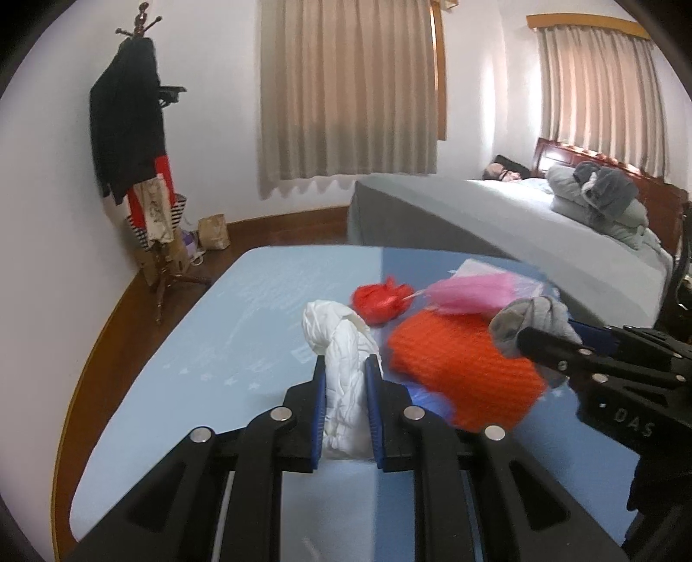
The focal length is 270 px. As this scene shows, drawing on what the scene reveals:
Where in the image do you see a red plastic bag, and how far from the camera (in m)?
(381, 300), 0.298 m

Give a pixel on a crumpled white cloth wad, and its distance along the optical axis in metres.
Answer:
(342, 368), 0.115 metres

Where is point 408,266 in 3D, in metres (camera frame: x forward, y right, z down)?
(0.433, 0.104, -0.047)

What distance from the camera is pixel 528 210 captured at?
3.598 feet

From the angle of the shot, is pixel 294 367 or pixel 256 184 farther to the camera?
pixel 256 184

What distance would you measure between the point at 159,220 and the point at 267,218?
1.028m

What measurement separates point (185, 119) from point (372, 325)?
2.014 metres

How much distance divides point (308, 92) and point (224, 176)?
0.881 meters

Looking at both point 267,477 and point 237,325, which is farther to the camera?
point 237,325

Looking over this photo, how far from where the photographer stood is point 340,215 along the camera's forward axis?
2157 mm

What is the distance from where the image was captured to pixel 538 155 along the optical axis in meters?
1.901

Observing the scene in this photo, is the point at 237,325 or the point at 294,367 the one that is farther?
the point at 237,325

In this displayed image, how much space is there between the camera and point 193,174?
1576mm

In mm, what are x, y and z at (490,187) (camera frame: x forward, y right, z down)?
(1540, 1007, -749)

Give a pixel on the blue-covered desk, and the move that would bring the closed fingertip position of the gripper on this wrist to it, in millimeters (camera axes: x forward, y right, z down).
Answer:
(242, 311), offset (207, -138, -13)

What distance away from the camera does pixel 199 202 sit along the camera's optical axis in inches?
67.31

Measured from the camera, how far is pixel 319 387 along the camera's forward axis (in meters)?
0.094

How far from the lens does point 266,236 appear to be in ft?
6.667

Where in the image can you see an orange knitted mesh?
[467,368]

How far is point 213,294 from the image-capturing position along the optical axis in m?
0.377

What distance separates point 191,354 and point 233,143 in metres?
1.866
